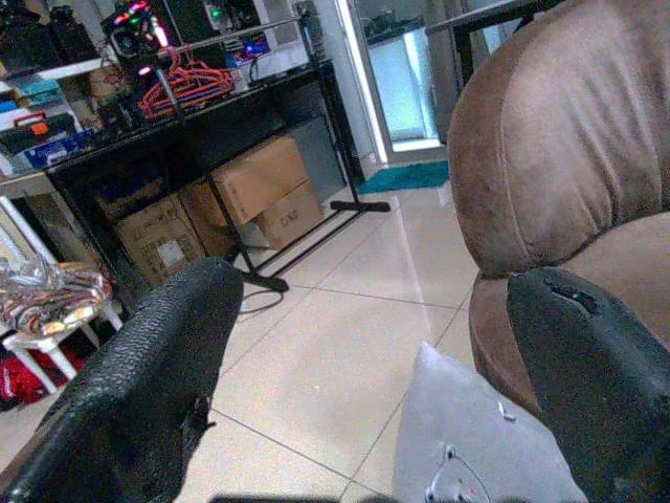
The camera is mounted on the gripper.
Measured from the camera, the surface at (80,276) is 1.342 m away.
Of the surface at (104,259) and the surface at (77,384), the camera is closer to the surface at (77,384).
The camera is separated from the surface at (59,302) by 1.288 m.
